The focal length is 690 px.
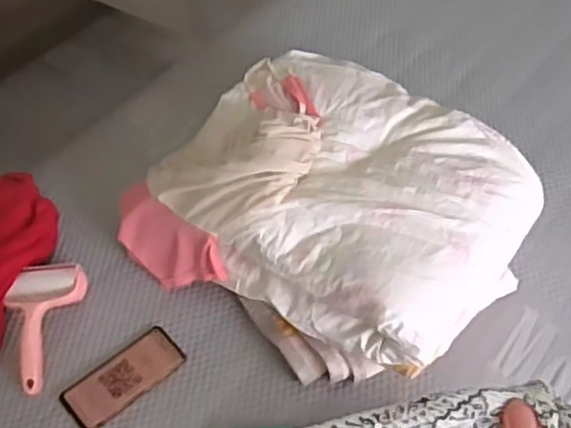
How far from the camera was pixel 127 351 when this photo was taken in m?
0.988

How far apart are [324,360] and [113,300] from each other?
336mm

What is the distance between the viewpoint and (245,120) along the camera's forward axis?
1.013 metres

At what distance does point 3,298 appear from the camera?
1.001m

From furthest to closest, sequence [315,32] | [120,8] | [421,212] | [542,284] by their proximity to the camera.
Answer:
[120,8], [315,32], [542,284], [421,212]

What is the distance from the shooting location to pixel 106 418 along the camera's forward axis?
3.048 feet

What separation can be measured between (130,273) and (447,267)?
0.486 meters

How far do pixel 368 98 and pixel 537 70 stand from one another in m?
0.456

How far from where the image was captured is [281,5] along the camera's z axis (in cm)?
140.7

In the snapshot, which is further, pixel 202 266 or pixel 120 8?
pixel 120 8

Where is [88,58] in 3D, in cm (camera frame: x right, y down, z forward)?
(-57.4, -45.7, 211.2)

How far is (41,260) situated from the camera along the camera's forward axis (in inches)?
41.53

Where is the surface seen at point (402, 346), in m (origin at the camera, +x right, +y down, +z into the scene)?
(0.138, 0.157, 0.804)

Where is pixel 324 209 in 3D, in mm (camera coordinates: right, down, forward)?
(50, -6, 887)

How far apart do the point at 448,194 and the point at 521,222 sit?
0.148m

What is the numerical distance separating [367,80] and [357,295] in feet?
1.315

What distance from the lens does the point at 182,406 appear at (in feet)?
3.085

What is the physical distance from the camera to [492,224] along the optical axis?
2.940 ft

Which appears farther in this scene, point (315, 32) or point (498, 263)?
point (315, 32)

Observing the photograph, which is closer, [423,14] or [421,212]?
[421,212]

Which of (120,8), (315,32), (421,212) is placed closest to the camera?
(421,212)

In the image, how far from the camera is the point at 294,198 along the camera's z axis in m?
0.897

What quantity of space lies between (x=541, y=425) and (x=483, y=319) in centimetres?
68.1
